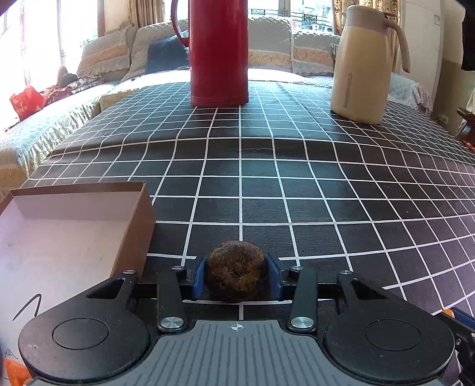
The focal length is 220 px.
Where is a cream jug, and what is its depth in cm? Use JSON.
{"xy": [362, 68], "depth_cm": 33.0}
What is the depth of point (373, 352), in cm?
4.2
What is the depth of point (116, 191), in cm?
18.0
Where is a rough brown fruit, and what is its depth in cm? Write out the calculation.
Pixel: (236, 272)
Edges: (235, 240), (235, 302)
Apparent size = 302 - 240 = 62 px
True size: about 3.9 cm
Depth = focal length * true size / apparent size = 220 * 3.9 / 62 = 13.8 cm
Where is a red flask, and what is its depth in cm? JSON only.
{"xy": [219, 53], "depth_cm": 37.4}
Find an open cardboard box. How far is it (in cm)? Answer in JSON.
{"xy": [131, 226], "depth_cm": 14.1}
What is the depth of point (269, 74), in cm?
124.6
